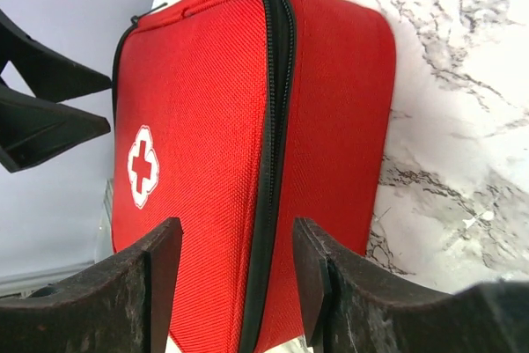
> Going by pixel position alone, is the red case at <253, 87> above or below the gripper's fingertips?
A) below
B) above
B
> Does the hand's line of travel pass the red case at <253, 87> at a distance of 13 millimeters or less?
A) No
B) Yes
A
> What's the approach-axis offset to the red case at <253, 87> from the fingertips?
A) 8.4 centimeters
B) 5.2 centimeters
B
